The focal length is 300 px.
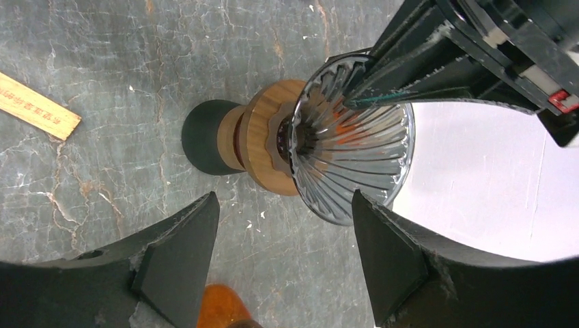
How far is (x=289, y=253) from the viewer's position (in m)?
0.461

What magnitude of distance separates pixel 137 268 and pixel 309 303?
48.7 centimetres

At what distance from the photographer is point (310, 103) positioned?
0.667 ft

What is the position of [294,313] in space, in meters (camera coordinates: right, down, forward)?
(0.011, 0.243, 0.481)

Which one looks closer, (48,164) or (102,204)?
(48,164)

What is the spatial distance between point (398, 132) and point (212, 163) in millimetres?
188

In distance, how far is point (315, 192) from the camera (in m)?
0.198

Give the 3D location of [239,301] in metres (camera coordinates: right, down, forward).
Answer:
(-0.061, 0.172, 0.371)

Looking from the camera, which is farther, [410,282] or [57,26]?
[57,26]

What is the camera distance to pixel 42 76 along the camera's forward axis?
253 millimetres

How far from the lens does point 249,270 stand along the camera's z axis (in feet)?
1.360

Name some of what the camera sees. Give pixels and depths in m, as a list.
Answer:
- ribbed cone (356,157): 0.227 m

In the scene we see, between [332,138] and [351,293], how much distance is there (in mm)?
450

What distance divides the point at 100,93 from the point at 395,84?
0.266m

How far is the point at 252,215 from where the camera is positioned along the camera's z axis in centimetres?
40.9

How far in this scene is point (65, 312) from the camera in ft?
0.167

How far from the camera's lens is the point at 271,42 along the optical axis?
40.2 cm
